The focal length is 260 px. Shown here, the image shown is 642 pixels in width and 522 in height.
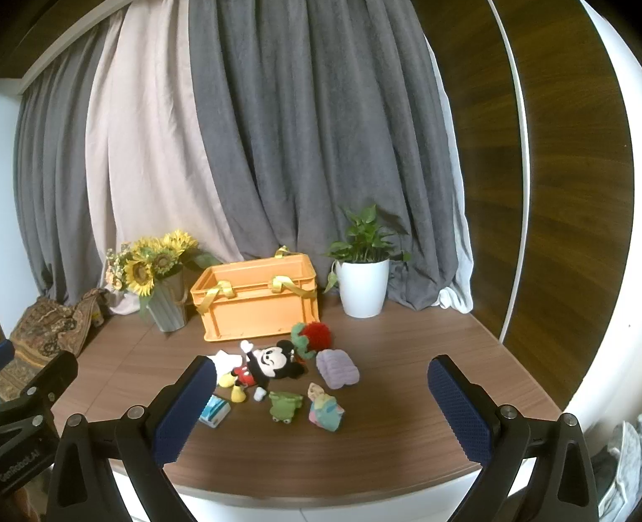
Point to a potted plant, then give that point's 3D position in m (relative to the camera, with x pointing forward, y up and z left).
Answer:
[362, 282], at (0.600, -0.050, -0.099)

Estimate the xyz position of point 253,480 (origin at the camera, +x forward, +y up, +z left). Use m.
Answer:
(0.243, -0.293, 0.092)

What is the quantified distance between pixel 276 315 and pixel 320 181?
35.4 cm

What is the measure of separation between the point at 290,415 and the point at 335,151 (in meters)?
0.648

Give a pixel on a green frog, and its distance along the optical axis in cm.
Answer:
[285,406], 35.3 cm

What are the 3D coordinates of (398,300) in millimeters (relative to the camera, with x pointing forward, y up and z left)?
(705, -112, -220)

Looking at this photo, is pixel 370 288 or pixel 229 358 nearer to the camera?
pixel 229 358

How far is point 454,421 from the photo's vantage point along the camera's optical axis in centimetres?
7.1

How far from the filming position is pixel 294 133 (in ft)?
2.141

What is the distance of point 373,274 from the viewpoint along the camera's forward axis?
595mm

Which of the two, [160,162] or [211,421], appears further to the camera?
[160,162]

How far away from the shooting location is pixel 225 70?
0.532 metres

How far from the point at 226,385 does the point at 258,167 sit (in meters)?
0.542

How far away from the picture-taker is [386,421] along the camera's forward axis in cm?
33.4

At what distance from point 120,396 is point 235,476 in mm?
336

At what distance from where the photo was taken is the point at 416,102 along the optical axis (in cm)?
50.6

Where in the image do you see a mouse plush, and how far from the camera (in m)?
[268,366], 0.428 m

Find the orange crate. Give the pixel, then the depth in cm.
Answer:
(257, 311), 56.9 cm

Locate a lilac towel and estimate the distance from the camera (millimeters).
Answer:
[337, 368], 424 millimeters

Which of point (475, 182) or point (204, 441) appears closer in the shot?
point (204, 441)

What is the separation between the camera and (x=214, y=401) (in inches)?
14.11

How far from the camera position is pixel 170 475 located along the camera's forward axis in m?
0.226
